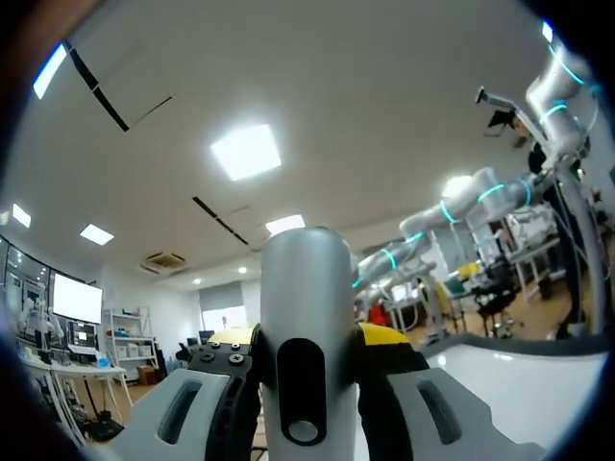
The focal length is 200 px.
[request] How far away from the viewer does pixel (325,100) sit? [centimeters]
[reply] about 155.5 cm
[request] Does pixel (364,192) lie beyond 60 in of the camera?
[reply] yes
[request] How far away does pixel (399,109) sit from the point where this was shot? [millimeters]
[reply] about 1748 mm
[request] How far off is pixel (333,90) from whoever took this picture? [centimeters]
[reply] about 147.1 cm
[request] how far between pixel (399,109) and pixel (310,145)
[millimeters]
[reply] about 1078 mm
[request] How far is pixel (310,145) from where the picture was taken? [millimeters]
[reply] about 2052 mm
